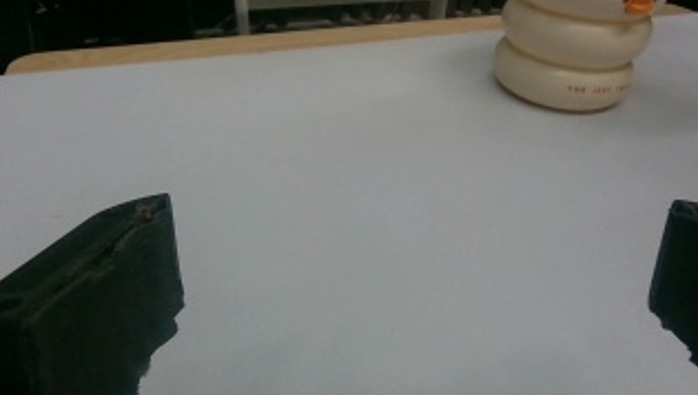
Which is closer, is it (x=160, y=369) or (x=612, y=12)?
(x=160, y=369)

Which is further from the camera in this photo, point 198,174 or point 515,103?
point 515,103

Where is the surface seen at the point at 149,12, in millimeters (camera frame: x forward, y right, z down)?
(1595, -650, -605)

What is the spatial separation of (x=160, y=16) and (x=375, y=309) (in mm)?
1651

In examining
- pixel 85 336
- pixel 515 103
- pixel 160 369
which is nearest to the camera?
pixel 85 336

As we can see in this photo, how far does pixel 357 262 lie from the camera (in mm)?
217

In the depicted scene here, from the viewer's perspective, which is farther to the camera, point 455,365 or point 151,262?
point 455,365

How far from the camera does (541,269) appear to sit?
216mm

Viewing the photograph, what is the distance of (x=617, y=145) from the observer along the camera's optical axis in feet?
1.000

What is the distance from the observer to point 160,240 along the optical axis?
0.084 metres

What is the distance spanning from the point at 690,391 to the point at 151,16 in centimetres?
175.6

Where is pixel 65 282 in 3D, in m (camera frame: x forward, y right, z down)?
(0.065, -0.038, 0.011)

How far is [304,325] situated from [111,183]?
0.459 feet

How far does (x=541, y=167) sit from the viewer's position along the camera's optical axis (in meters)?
0.282

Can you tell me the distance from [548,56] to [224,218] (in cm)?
23.6

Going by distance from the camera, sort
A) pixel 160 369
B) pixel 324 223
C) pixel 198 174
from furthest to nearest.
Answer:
pixel 198 174 → pixel 324 223 → pixel 160 369

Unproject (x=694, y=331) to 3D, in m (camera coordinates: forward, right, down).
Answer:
(0.077, 0.057, 0.022)

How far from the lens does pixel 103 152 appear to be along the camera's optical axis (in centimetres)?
28.2

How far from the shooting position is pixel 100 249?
7.3 cm

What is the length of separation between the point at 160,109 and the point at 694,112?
0.383 metres

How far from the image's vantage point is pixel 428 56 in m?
0.409

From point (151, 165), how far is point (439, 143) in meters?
0.170

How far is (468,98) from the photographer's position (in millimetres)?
349
